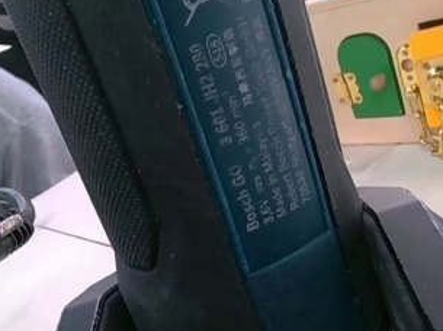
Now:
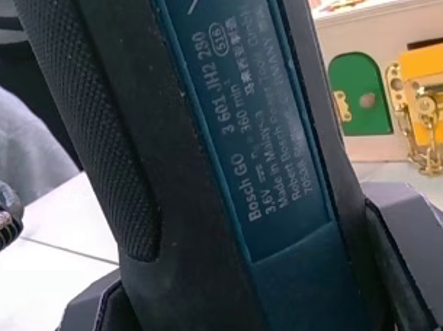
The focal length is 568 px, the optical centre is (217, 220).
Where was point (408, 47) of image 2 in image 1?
[419, 26]
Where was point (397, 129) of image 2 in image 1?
[409, 111]
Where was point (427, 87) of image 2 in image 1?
[439, 68]
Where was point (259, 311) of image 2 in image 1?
moved
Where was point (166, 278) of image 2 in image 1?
moved
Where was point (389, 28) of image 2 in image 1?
[399, 8]
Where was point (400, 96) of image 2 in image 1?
[411, 77]
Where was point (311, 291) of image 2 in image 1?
moved
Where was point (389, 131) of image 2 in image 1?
[401, 112]
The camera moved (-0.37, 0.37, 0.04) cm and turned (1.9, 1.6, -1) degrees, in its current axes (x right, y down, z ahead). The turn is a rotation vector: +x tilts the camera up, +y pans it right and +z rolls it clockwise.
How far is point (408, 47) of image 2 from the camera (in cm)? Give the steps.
Match in image 1: (419, 26)
Lens distortion: small
With the camera's turn undone = (419, 26) rotated by (-1.9, -1.6, 1) degrees = (402, 52)
Disparity in x = 402 - 408 = -6 px, too small to triangulate
Depth by eye ~ 38.9 cm
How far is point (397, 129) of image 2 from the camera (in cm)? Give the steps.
Match in image 1: (409, 111)
Lens distortion: small
With the camera's turn undone = (409, 111) rotated by (-1.9, -1.6, 1) degrees = (392, 134)
Disparity in x = 392 - 397 = -5 px, too small to triangulate
Depth by eye ~ 42.5 cm
